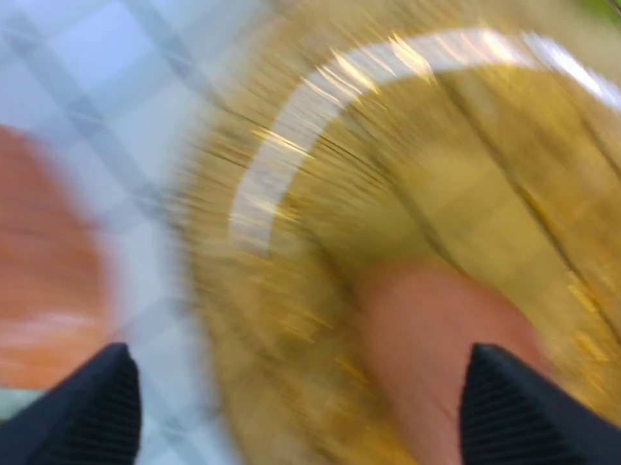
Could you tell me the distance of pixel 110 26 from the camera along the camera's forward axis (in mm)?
242

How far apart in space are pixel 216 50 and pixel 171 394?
14.6 centimetres

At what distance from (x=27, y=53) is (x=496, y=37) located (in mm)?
203

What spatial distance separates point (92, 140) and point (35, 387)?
0.327 ft

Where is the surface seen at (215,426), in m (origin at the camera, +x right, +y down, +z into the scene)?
(-0.039, 0.081, 0.240)

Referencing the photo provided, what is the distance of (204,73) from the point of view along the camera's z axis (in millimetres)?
248

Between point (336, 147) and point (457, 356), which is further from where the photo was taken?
point (336, 147)

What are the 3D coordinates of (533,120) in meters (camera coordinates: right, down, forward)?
(0.103, -0.052, 0.276)

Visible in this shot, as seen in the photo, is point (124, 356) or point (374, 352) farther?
point (374, 352)

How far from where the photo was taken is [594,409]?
0.271 m

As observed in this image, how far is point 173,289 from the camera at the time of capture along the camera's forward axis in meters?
0.241

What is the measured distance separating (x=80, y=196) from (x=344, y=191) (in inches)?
4.34

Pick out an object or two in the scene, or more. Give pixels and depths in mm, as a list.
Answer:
- potato (430,323): 234 mm
- amber plate (488,162): 271 mm

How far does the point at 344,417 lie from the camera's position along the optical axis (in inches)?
9.54

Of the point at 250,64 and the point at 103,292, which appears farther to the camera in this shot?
the point at 250,64

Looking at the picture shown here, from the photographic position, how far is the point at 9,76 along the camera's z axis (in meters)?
0.233

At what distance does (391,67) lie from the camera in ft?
0.848

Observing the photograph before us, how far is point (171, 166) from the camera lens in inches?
9.58
